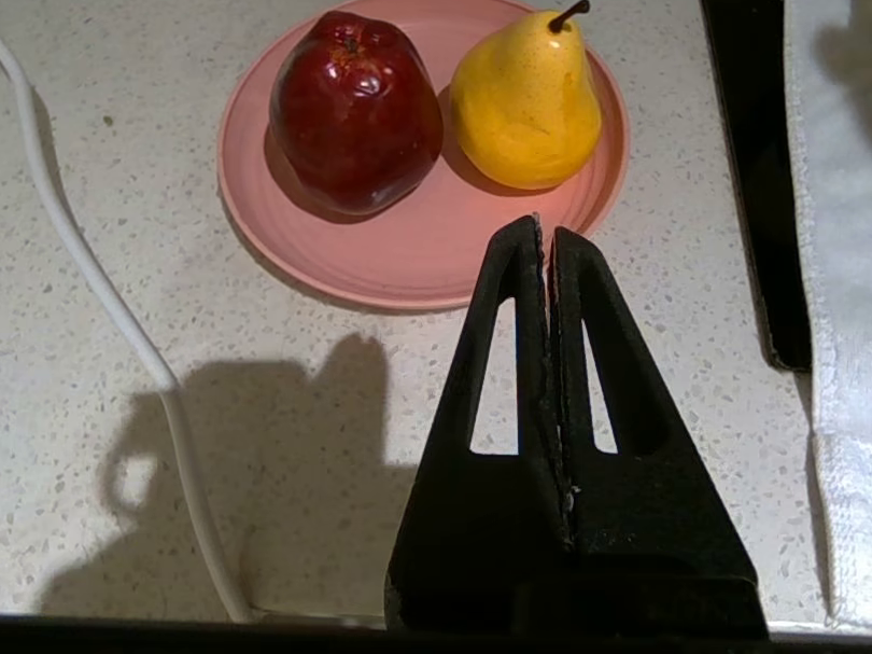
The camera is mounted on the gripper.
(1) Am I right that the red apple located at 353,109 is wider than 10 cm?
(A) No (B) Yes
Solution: A
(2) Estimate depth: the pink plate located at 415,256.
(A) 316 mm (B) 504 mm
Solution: A
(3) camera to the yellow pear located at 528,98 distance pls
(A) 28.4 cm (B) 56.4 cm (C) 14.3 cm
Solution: A
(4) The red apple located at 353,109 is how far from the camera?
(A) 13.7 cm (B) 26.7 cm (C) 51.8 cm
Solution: B
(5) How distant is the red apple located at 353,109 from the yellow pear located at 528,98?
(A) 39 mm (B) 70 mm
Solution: B
